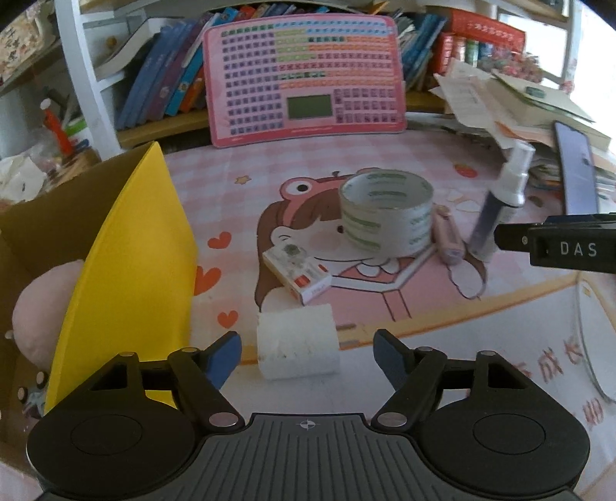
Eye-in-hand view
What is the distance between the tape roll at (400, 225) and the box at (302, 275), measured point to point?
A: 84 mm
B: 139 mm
A

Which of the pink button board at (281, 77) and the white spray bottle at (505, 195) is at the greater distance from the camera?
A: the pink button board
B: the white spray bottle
A

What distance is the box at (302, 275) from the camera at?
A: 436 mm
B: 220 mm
B

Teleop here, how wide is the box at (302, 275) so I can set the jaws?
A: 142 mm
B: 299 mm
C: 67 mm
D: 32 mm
D

